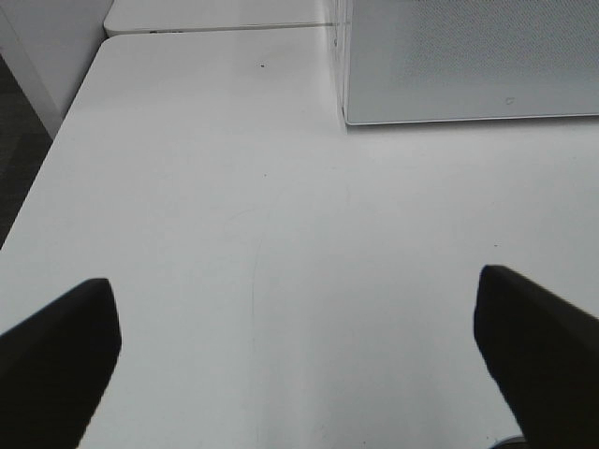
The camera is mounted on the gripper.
### How far forward, along the gripper's axis, is the microwave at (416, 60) from the tips of the jaws? A rough figure will do. Answer in a sentence.
That'd be 39 centimetres.

### left or right of the jaws: the microwave
Answer in a sentence.
It's right for the microwave.

